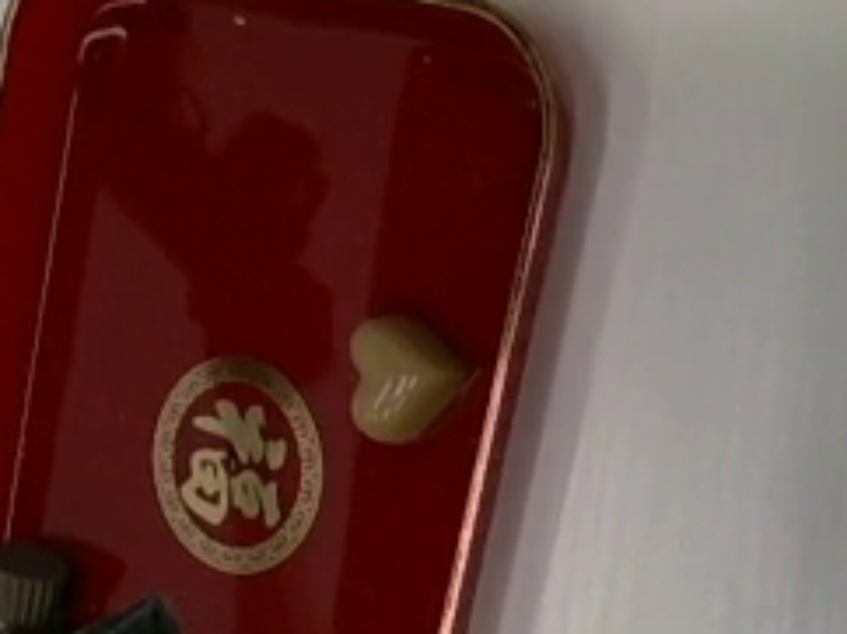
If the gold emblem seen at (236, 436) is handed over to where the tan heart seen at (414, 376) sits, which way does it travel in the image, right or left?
right
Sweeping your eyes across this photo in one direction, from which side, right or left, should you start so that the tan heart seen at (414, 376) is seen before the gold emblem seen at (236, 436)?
right
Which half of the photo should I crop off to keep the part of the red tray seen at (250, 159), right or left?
right
